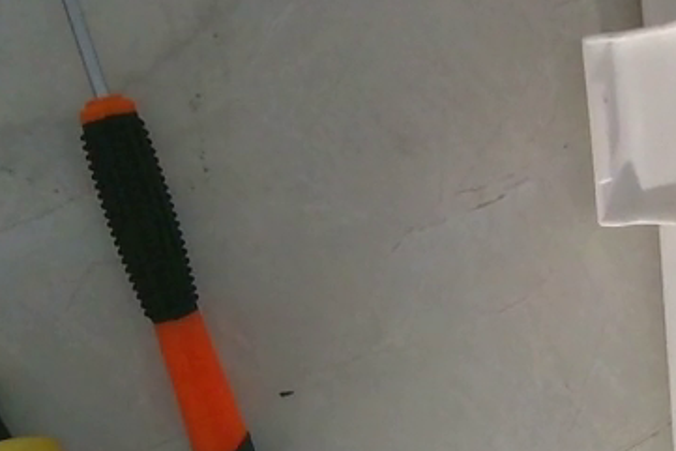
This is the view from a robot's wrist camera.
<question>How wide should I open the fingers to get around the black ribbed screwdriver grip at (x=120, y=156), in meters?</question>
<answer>0.012 m</answer>
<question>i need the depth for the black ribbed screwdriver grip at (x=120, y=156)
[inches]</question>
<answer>5.7 in</answer>
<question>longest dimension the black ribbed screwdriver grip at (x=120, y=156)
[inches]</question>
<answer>1.7 in</answer>
